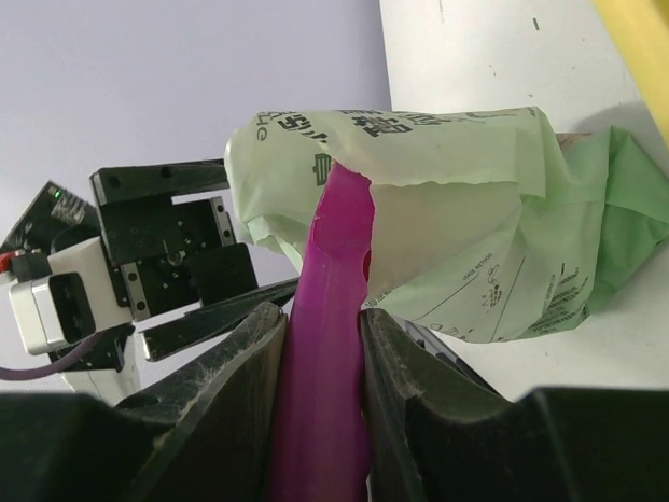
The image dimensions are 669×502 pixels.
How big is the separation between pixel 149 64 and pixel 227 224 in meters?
0.553

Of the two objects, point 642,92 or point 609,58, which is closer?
point 642,92

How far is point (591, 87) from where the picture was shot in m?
0.294

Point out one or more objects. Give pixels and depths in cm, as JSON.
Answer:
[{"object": "magenta scoop", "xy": [335, 287], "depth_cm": 13.6}]

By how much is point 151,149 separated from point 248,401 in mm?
801

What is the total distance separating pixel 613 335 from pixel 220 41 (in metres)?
0.740

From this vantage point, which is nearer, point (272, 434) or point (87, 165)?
point (272, 434)

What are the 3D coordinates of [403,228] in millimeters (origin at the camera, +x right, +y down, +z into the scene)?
(28, -9, 188)

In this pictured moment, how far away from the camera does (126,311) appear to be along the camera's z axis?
0.310m

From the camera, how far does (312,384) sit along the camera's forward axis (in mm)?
110

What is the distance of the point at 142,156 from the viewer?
2.611ft

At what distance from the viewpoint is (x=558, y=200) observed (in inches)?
9.94

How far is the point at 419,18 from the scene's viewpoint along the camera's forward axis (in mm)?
588

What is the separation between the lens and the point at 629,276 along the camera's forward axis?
0.281 meters

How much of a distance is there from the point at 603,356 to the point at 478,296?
0.457ft

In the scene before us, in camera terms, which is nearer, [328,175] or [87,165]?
[328,175]

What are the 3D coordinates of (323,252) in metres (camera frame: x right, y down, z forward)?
(-0.003, 0.001, 0.149)

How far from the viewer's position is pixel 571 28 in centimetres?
30.6
